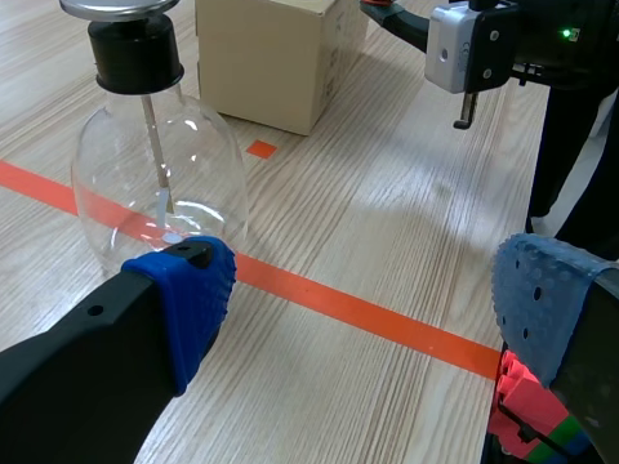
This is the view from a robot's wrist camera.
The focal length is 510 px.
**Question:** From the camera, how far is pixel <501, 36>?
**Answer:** 26.0 cm

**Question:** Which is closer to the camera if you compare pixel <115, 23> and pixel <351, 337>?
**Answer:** Pixel <115, 23>

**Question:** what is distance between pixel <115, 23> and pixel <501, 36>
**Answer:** 18.7 cm

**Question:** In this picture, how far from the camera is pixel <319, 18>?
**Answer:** 34.5 cm

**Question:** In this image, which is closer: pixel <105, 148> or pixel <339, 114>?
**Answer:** Pixel <105, 148>

